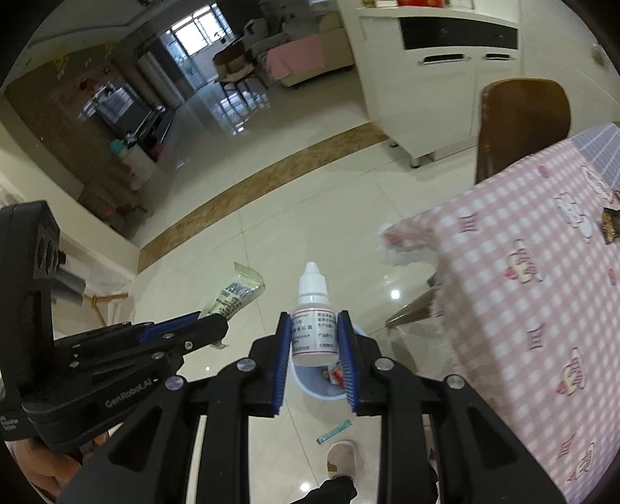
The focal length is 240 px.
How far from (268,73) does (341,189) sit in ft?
6.43

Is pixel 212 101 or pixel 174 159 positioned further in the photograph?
pixel 212 101

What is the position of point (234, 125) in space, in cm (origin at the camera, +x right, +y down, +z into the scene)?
(-82.6, -142.0, 212.5)

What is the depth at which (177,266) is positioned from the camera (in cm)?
139.5

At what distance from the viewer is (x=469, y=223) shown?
219 mm

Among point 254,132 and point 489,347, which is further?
point 254,132

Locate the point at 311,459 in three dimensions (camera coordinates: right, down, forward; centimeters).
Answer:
(-0.7, 79.5, 70.3)

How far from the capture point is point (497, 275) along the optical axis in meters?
0.19

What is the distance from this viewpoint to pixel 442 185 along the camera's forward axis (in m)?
1.07

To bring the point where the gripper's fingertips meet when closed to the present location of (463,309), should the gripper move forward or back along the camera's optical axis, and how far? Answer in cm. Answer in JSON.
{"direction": "forward", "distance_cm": 7.1}

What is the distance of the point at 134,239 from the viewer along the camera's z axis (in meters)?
1.81

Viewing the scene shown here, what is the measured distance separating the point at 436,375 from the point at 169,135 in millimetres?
4376

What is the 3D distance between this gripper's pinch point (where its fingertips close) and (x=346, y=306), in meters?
0.86

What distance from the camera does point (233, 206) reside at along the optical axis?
1.47 meters

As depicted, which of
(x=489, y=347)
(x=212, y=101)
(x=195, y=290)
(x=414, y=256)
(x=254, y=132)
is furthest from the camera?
(x=212, y=101)

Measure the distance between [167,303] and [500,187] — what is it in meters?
1.61

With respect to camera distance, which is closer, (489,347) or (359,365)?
(359,365)

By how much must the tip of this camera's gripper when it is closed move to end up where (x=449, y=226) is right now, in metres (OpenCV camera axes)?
(0.146, -0.072, 0.097)

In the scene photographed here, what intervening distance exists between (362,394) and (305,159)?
1.55 m

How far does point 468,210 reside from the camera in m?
0.23

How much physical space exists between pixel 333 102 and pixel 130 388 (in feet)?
7.29

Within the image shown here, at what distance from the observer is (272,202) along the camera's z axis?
4.455ft

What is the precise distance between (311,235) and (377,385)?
1114 mm

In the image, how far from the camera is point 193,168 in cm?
195.0

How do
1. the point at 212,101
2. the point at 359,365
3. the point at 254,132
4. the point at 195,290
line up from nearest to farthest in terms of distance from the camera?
the point at 359,365 → the point at 195,290 → the point at 254,132 → the point at 212,101

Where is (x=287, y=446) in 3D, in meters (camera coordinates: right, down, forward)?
(-0.106, 0.766, 0.754)

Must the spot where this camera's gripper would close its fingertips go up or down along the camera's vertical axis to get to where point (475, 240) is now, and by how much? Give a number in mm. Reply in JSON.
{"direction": "up", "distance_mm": 57}
